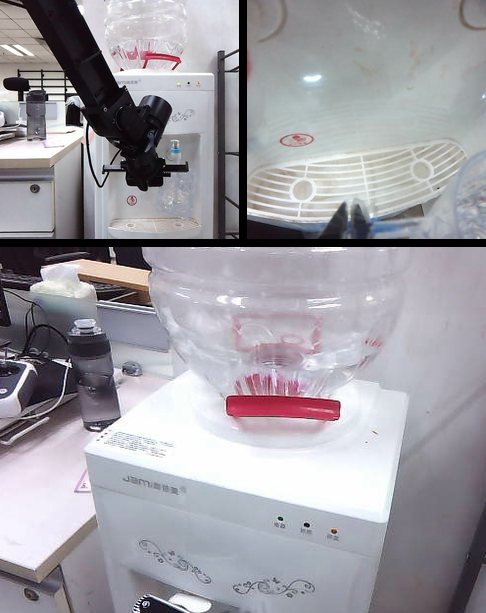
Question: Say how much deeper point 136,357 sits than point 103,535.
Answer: My estimate is 633 millimetres.

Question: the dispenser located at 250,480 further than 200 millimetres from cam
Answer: yes

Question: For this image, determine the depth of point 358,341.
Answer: 385 millimetres from the camera.

